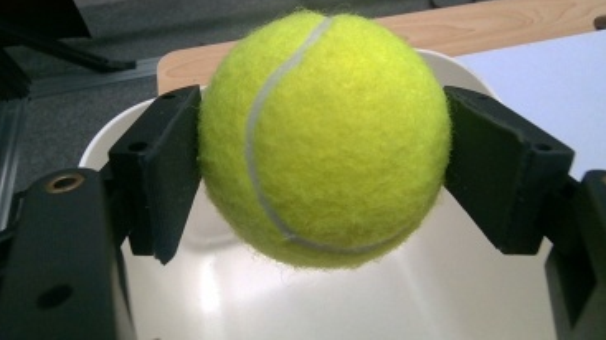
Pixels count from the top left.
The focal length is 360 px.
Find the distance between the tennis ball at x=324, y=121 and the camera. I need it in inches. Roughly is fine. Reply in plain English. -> Relative to the camera, the tennis ball at x=324, y=121 sits at a depth of 3 inches.
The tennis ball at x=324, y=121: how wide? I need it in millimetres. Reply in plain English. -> The real width of the tennis ball at x=324, y=121 is roughly 69 millimetres.
